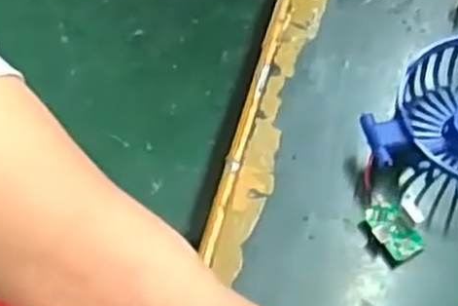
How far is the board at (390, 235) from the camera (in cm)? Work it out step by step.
Opposite edges: (370, 204), (415, 256)
Actual size ~ 3.4 cm
Size in the image = sqrt((415 - 370)**2 + (256 - 204)**2) = 69 px
Focal length ~ 750 px
Depth = focal length * actual size / size in the image = 750 * 3.4 / 69 = 37.0 cm
